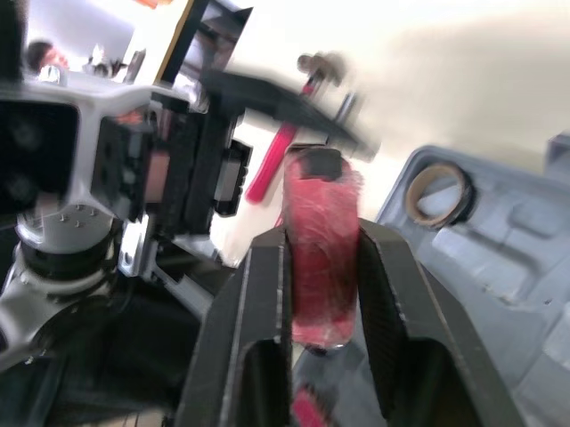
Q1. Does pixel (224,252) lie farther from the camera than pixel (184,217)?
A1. Yes.

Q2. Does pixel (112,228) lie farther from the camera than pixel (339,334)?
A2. Yes.

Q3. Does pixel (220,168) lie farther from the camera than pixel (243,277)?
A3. Yes.

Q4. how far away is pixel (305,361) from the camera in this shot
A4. Approx. 24.4 cm.

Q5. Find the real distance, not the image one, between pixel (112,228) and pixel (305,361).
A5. Approx. 17.1 cm.

